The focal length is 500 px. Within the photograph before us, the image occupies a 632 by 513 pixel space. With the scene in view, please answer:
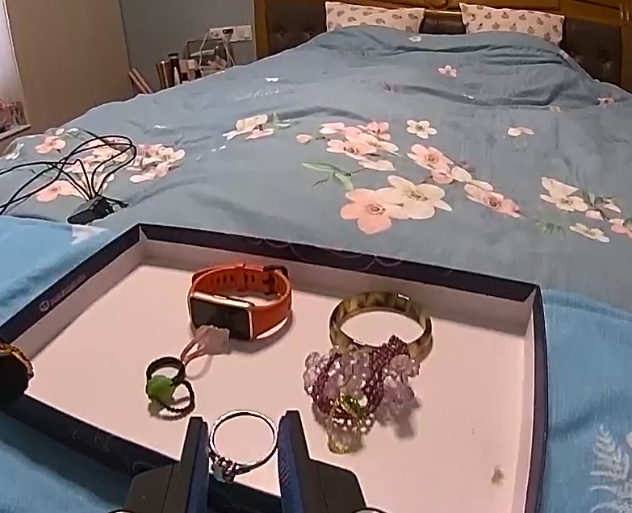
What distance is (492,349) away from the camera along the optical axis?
28.1 centimetres

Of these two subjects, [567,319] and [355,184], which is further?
[355,184]

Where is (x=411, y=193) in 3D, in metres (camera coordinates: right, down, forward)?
(0.120, -0.079, 0.611)

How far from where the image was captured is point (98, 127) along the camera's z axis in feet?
3.78

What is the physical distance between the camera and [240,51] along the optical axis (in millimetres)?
2470

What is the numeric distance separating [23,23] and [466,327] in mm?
2595

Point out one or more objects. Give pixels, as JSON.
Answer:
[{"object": "orange smartwatch", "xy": [242, 301]}, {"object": "silver ring", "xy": [242, 442]}, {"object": "amber bangle", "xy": [381, 321]}, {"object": "purple bead bracelet", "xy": [359, 377]}]

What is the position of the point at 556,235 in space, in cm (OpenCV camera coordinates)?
(30.7, -3.3, 57.9)

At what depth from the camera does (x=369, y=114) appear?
0.93m

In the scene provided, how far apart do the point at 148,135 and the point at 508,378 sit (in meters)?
1.02

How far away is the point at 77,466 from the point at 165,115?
1.12m

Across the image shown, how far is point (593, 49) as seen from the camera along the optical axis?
1.72 m

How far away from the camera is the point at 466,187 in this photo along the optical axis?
67.6 cm

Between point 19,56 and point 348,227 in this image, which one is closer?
point 348,227

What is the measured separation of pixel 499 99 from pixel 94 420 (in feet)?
4.71

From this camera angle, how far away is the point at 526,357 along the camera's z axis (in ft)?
0.88

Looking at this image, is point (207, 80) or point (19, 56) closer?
point (207, 80)

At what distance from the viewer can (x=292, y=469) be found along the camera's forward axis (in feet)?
0.31
